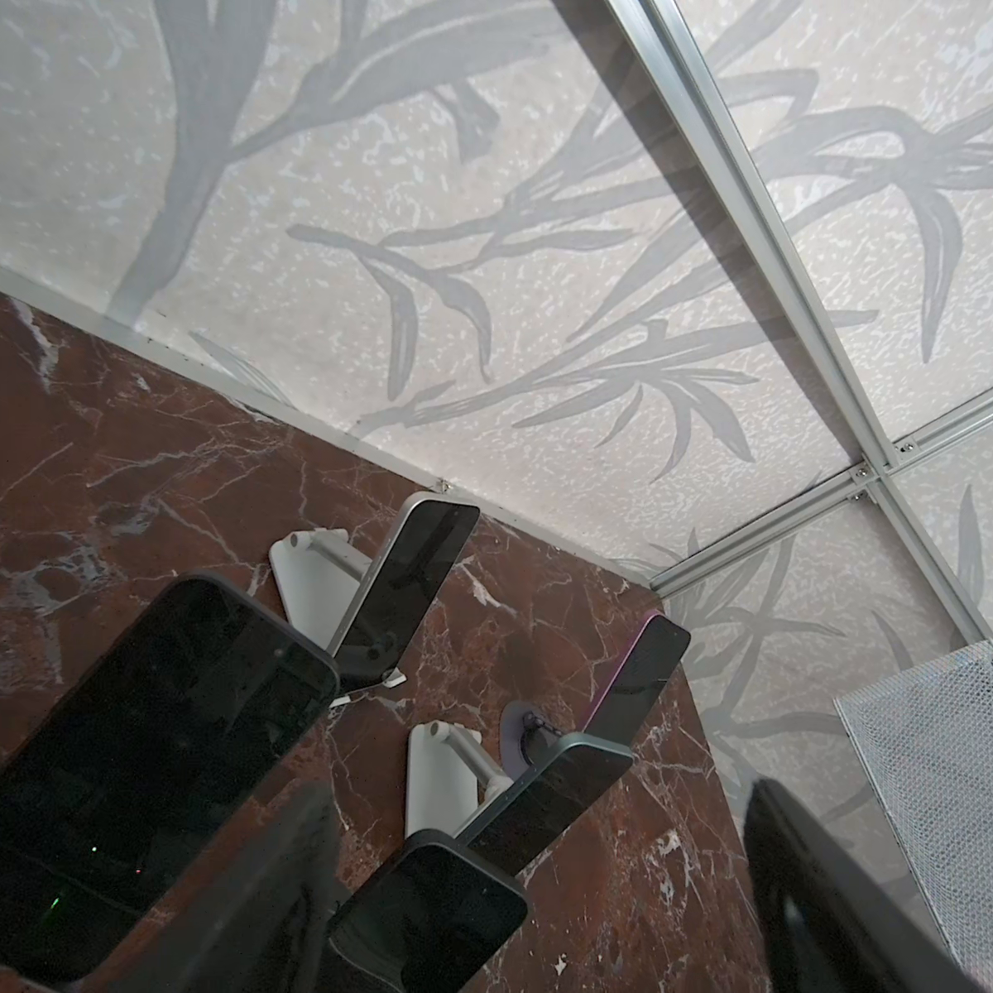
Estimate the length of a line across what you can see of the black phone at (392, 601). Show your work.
True span ~ 14.2 cm
Opposite edges: (343, 690), (448, 500)
Span in pixels = sqrt((448 - 343)**2 + (690 - 500)**2) = 217 px
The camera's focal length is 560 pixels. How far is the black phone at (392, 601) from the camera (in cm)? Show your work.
Distance = focal length * true span / span in pixels = 560 * 14.2 / 217 = 36.6 cm
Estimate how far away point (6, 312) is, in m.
0.347
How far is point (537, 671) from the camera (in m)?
0.583
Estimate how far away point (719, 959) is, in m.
0.581
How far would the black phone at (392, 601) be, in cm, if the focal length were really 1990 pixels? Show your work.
Distance = focal length * true span / span in pixels = 1990 * 14.2 / 217 = 130.2 cm
